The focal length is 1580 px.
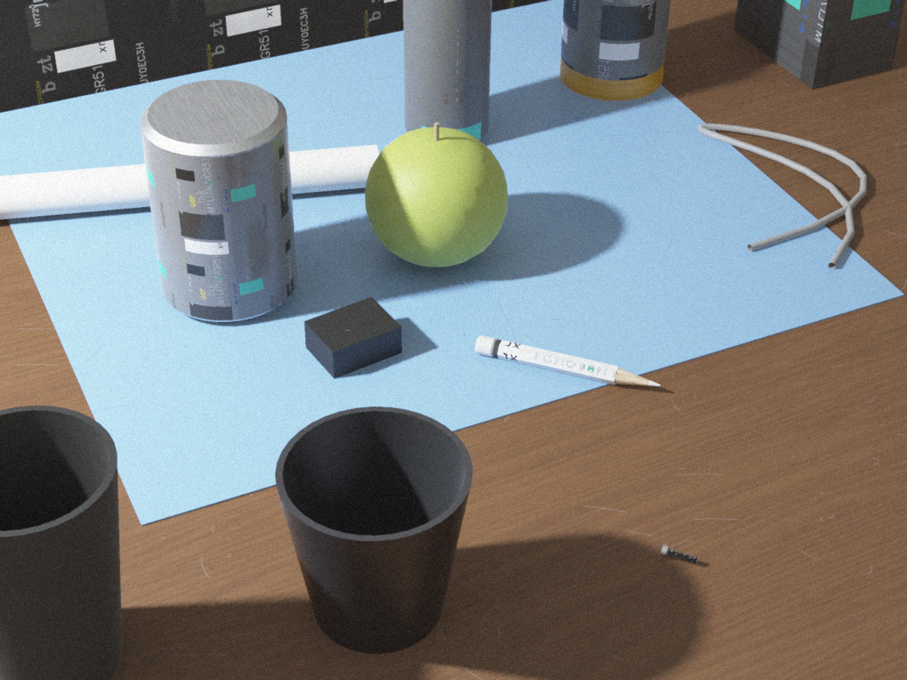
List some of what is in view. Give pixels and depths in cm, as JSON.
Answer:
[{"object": "cup", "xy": [375, 496], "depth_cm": 68.5}]

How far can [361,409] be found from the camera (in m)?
0.67

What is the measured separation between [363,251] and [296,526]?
29.9cm

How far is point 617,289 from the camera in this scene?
2.842ft

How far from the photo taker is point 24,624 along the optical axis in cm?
60.1

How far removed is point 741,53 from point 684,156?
0.487ft

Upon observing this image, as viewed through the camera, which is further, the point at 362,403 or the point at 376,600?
the point at 362,403

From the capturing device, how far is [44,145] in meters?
0.98

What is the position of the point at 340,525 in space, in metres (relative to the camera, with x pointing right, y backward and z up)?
(-0.049, -0.686, -0.081)

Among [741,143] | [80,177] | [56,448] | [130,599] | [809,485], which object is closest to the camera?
[56,448]

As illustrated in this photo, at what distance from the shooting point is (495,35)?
1102 millimetres

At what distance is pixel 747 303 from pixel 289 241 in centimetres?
25.0

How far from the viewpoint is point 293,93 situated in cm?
103.5

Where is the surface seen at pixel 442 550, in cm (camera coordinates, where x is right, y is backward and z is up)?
(-0.4, -63.0, -8.4)

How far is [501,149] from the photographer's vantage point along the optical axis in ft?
3.22

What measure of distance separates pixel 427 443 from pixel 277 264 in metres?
0.20

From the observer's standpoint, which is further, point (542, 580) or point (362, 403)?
point (362, 403)

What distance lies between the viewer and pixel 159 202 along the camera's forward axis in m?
0.80
